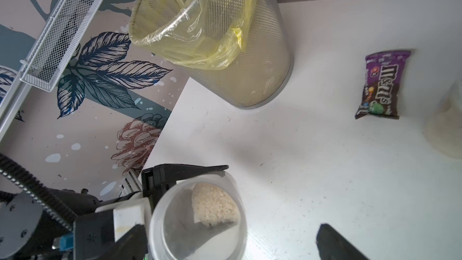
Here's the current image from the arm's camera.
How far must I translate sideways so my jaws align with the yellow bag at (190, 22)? 53 mm left
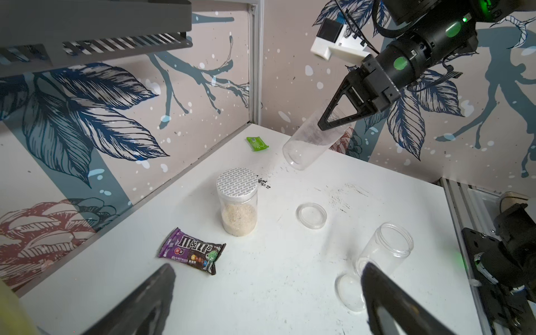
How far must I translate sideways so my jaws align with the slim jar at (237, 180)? 59 mm left
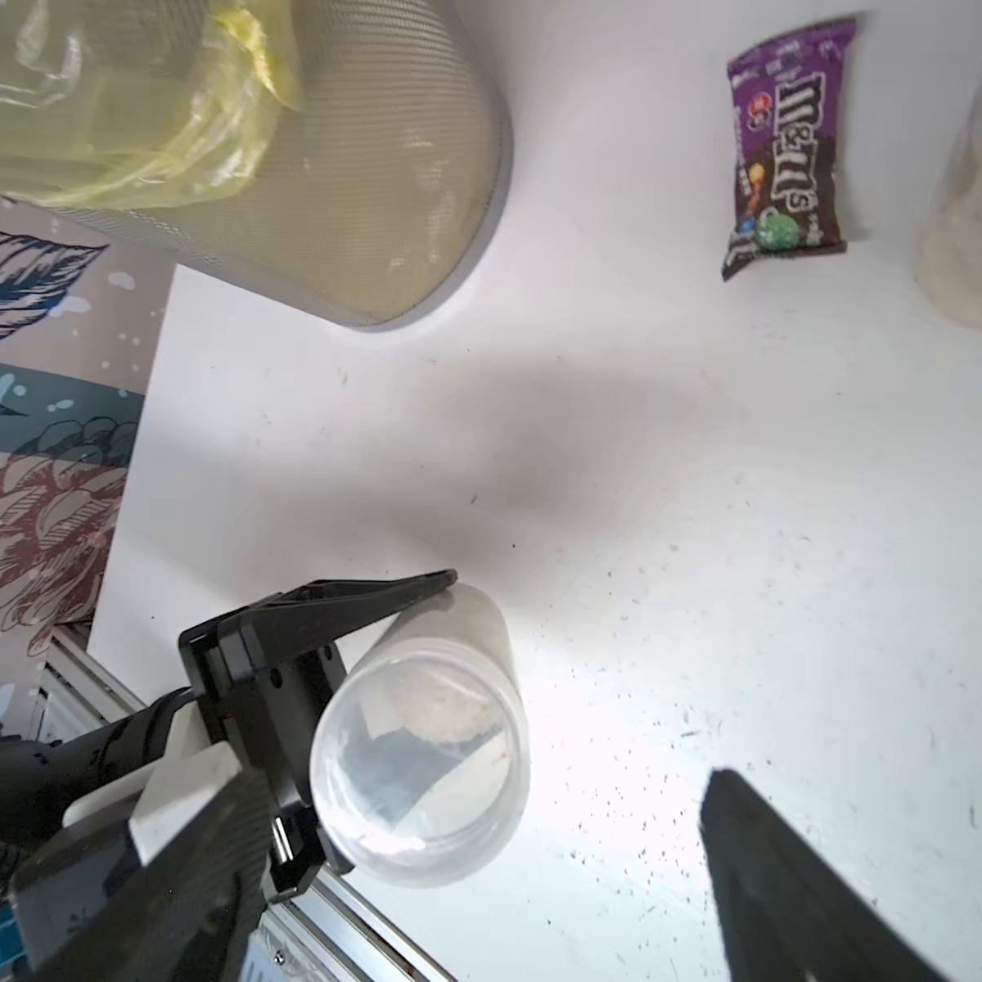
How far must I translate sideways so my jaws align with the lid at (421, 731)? 18 mm left
